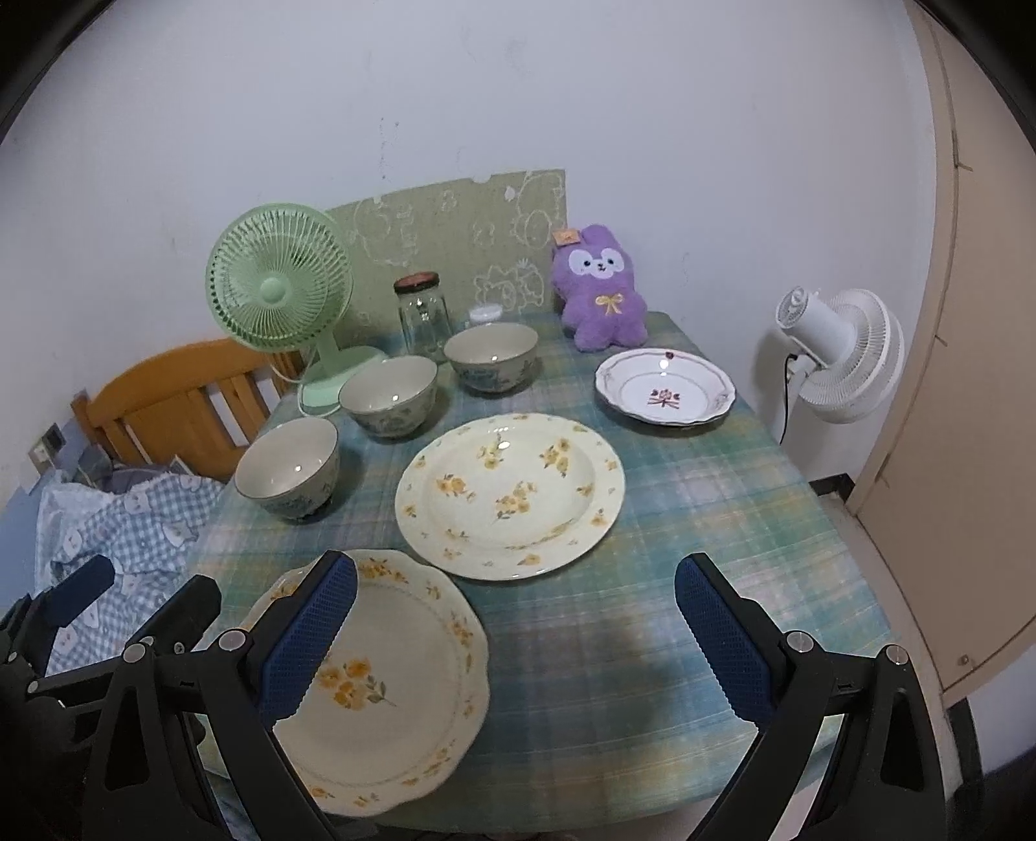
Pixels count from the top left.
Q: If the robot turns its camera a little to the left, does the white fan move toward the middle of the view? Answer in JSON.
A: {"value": "no"}
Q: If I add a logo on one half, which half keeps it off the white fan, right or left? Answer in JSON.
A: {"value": "left"}
